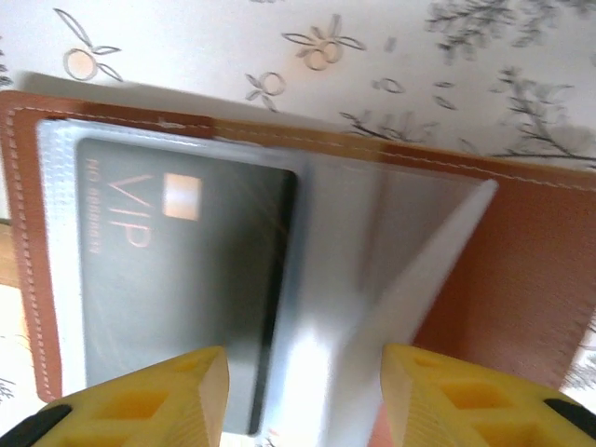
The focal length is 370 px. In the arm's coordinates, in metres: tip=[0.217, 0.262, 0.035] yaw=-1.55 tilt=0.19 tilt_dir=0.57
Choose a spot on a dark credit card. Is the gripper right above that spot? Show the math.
Dark credit card: at (177, 278)
Where the gripper would land: (309, 326)
Gap right in the image ≈ -0.036 m
Gap up in the image ≈ 0.019 m
Image right, in the arm's axes = (cos(yaw), sin(yaw)) = (cos(-1.55), sin(-1.55)) = (0.021, -1.000)
Image up, in the arm's axes = (-sin(yaw), cos(yaw)) = (1.000, 0.021)
Move = gap right * image right + gap up * image up = -0.036 * (0.021, -1.000) + 0.019 * (1.000, 0.021) = (0.018, 0.036) m
New position = tip + move = (0.217, 0.262) + (0.018, 0.036) = (0.235, 0.298) m
Length of the move = sqrt(0.018^2 + 0.036^2) = 0.040 m
Lined up (within 0.02 m)? 0.040 >= 0.02, so no
